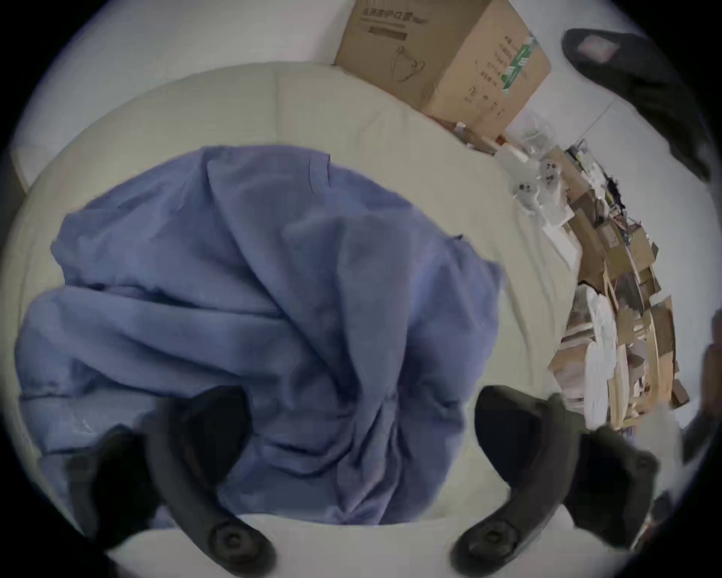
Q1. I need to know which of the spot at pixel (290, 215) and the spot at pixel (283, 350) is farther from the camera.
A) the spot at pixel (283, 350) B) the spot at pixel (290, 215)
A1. B

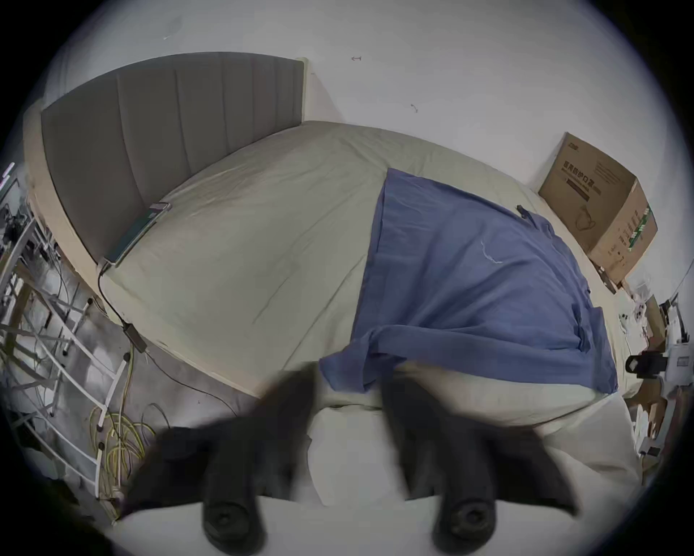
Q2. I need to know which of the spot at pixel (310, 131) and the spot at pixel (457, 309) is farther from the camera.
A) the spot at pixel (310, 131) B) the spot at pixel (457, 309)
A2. A

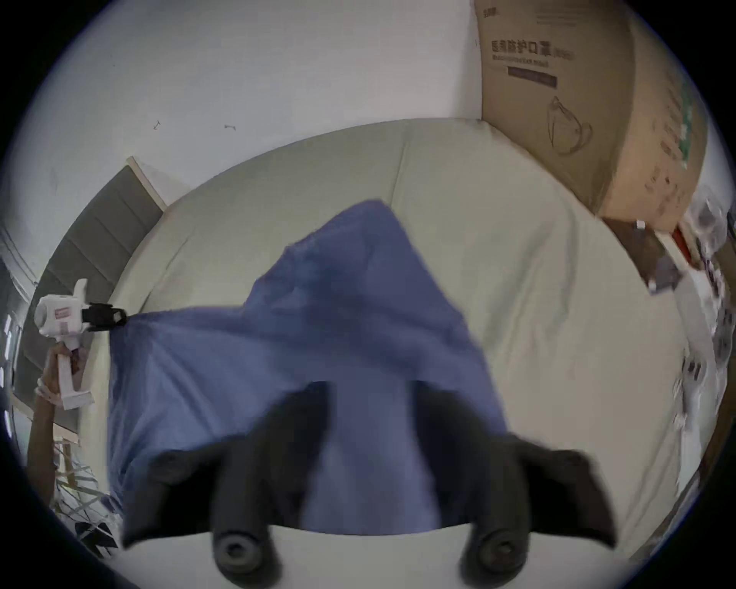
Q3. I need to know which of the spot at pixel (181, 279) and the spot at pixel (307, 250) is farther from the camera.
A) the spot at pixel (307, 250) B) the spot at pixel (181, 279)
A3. B

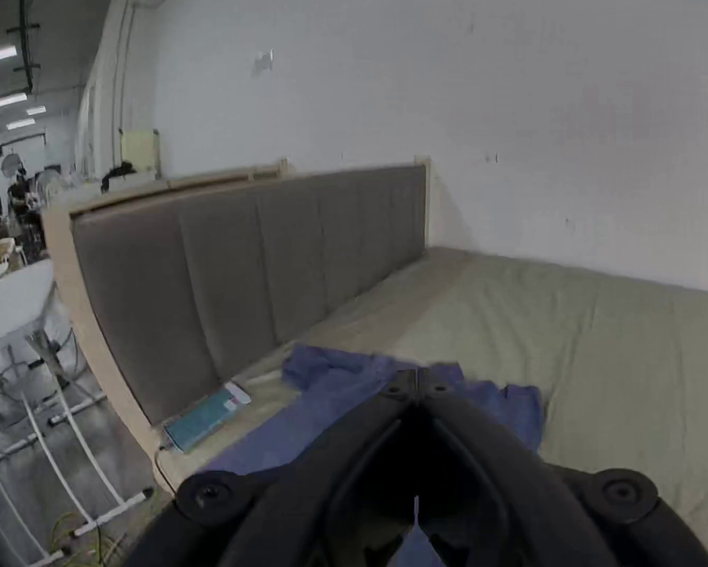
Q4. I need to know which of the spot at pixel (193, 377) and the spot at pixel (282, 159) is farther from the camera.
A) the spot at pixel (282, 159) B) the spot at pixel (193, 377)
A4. A

